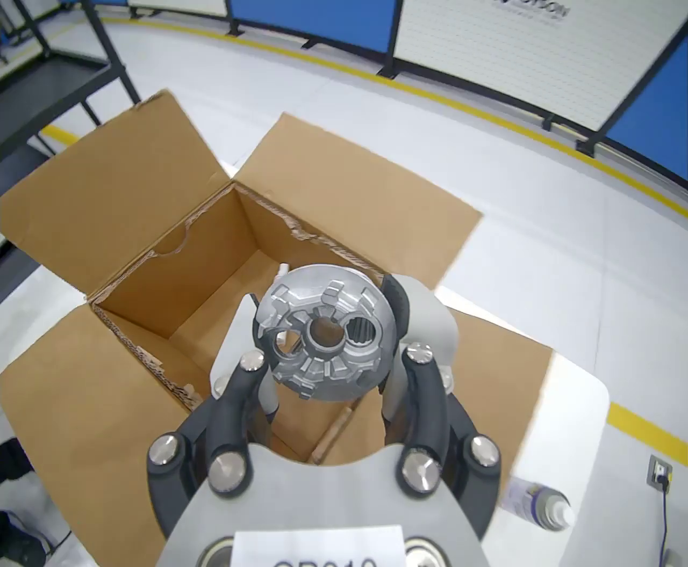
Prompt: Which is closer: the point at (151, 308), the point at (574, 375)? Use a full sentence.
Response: Weighing the point at (151, 308) against the point at (574, 375) for camera distance, the nearer is the point at (151, 308).

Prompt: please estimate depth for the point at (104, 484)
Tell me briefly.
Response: The scene depth at the point at (104, 484) is 0.195 meters.

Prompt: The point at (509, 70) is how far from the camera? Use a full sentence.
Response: From the viewpoint of this photo, the point at (509, 70) is 1.563 meters away.

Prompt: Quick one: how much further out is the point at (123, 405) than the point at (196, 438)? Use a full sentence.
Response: The point at (123, 405) is more remote from the camera than the point at (196, 438) by 0.154 meters.

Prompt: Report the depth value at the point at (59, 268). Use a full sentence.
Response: The distance from the camera to the point at (59, 268) is 0.241 meters.

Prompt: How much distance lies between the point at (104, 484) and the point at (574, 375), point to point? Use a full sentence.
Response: The straight-line distance between the point at (104, 484) and the point at (574, 375) is 0.611 meters.

